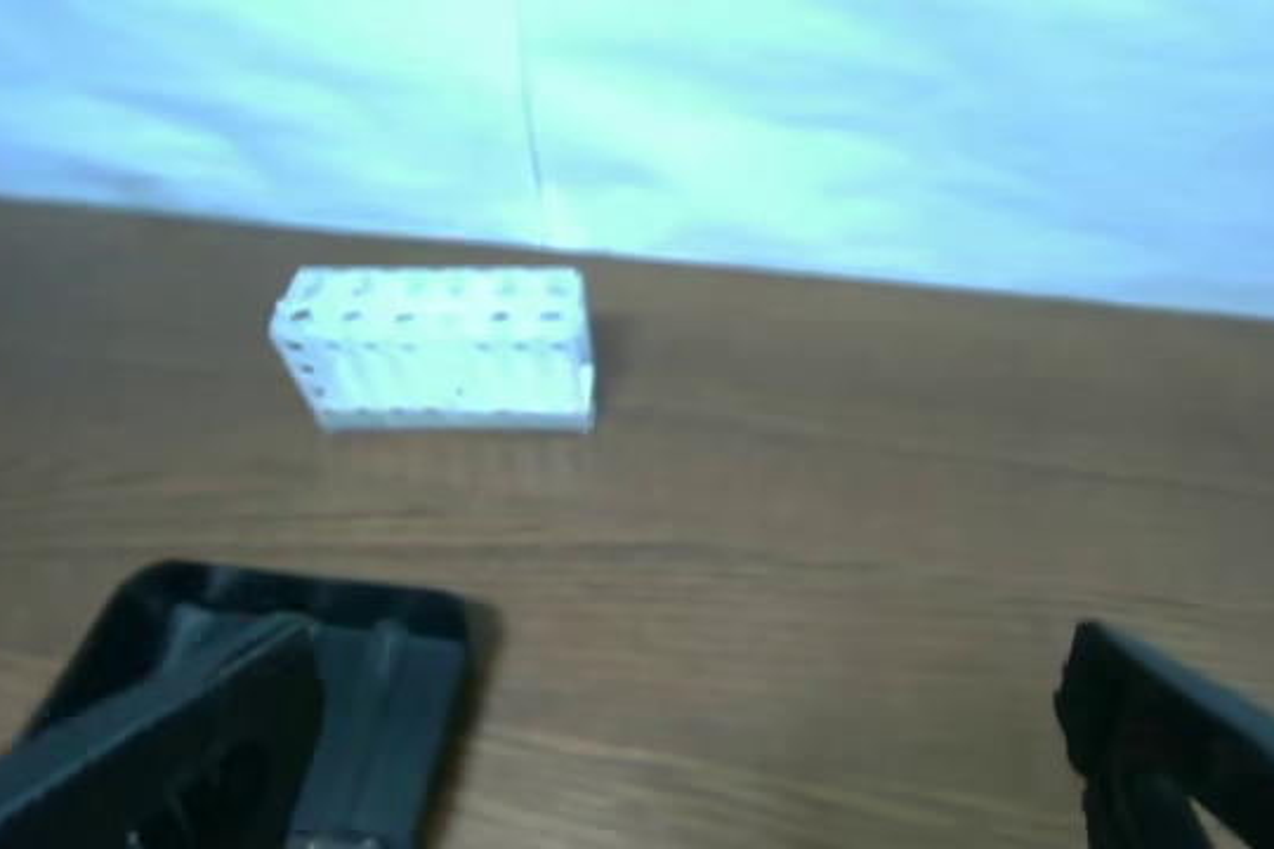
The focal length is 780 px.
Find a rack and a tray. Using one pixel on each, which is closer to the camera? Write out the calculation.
Rack: at (437, 347), depth ≈ 45.5 cm
Tray: at (138, 637), depth ≈ 39.4 cm
Comparison: 39.4 < 45.5
Closer to the camera: tray
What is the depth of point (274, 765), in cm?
9.1
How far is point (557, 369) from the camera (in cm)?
46.5
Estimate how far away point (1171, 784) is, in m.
0.079
